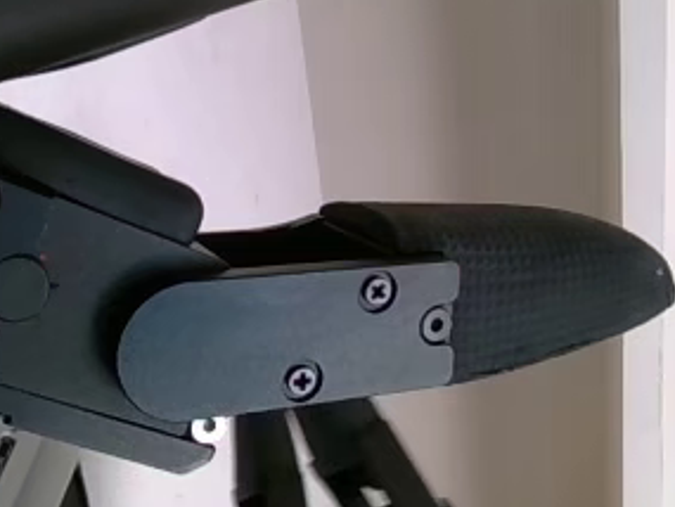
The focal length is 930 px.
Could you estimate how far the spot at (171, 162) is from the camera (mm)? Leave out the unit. 398
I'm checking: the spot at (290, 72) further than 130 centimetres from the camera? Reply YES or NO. NO
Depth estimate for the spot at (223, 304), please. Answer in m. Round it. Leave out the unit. 0.09
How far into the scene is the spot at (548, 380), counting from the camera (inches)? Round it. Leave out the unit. 28
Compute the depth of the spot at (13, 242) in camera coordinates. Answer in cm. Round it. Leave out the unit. 8
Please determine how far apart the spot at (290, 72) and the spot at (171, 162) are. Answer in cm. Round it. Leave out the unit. 21
